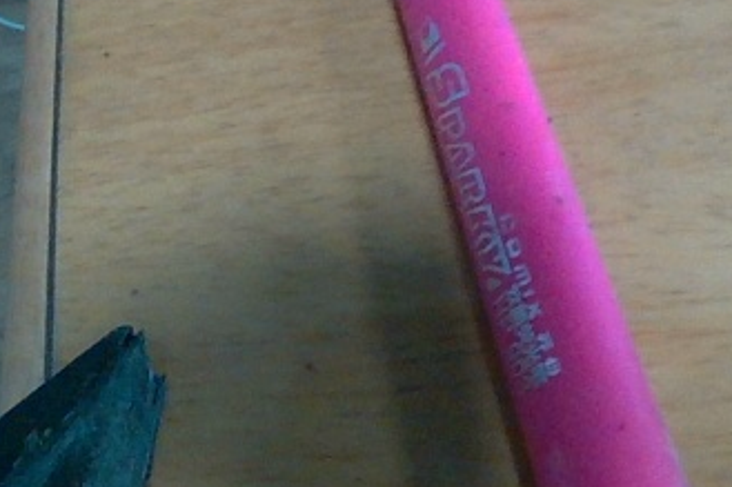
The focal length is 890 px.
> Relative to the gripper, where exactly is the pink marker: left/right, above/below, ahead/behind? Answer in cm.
right: 0.2; up: 1.0; forward: 1.6
